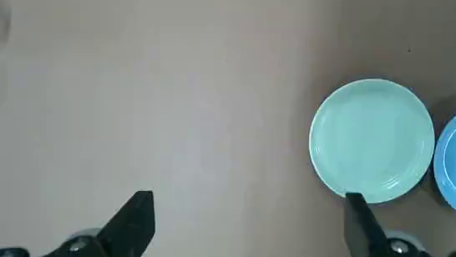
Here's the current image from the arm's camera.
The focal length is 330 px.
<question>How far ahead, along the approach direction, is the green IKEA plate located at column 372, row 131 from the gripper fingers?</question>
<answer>374 millimetres.</answer>
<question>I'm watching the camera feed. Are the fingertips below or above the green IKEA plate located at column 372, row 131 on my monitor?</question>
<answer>Below.</answer>
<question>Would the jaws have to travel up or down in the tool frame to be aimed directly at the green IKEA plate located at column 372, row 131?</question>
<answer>Down.</answer>
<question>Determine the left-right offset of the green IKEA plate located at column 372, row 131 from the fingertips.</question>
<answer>Right: 172 millimetres.</answer>
